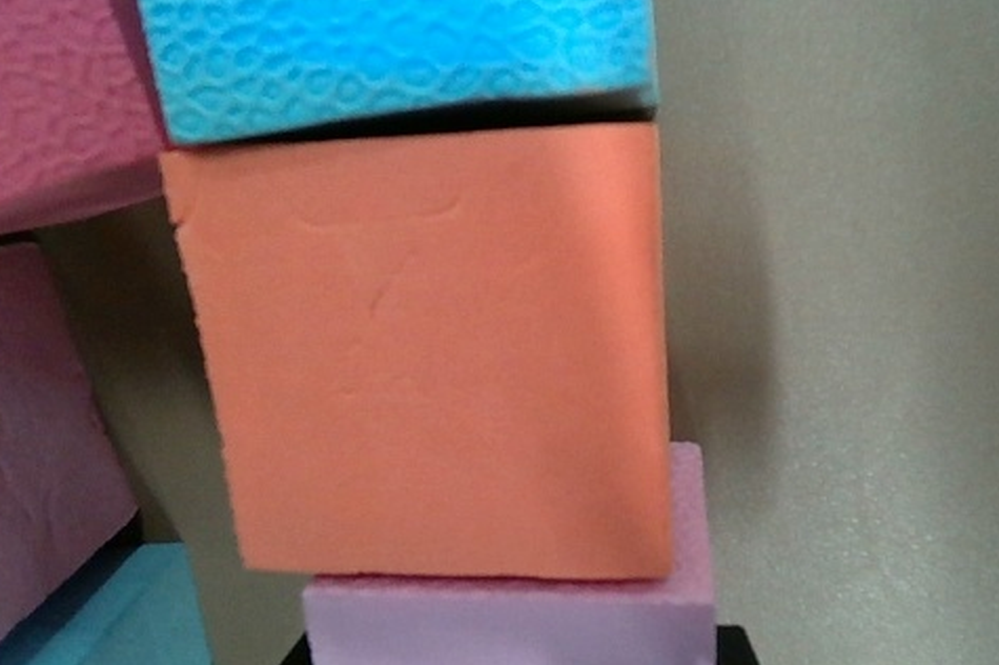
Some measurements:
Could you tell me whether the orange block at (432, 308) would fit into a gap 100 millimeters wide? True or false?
True.
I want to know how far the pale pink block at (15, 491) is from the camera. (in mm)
~146 millimeters.
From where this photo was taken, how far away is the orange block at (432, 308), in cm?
~10.2 centimeters.
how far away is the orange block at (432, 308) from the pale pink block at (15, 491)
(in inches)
~3.9 inches.
